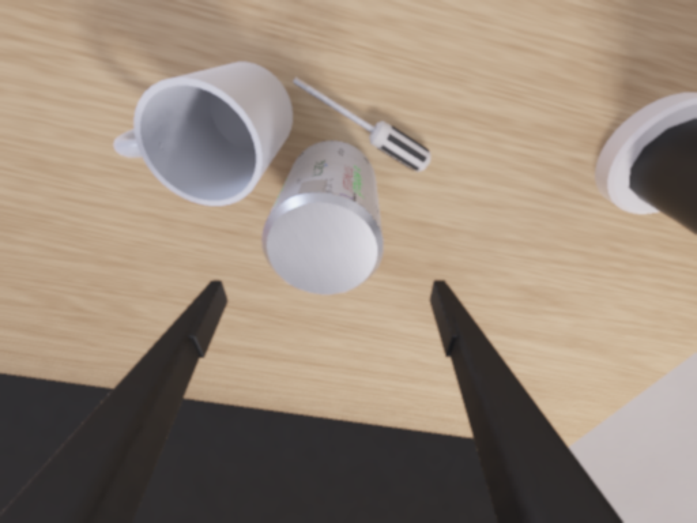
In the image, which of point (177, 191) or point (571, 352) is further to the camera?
point (571, 352)

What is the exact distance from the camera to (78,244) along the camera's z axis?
1.067 ft

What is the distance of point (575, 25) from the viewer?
0.212 meters

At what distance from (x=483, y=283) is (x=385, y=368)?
0.586 ft

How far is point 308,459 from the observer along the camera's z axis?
1.855 ft

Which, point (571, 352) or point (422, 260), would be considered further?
point (571, 352)

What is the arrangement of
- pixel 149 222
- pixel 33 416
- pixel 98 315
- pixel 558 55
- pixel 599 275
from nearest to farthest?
pixel 558 55, pixel 149 222, pixel 599 275, pixel 98 315, pixel 33 416

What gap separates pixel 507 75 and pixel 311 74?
0.465 ft

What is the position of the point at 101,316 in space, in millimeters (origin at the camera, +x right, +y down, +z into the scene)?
(-301, 67, 387)

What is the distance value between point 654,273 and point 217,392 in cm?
56.6

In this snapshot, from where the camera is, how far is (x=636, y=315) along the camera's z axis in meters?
0.364

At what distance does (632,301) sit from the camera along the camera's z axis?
352 millimetres

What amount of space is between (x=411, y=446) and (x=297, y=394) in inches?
11.80

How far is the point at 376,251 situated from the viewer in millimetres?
189

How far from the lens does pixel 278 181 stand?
281 millimetres

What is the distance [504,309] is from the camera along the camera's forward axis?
1.194 feet

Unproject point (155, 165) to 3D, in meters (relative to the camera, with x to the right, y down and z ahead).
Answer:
(-0.107, -0.053, 0.176)
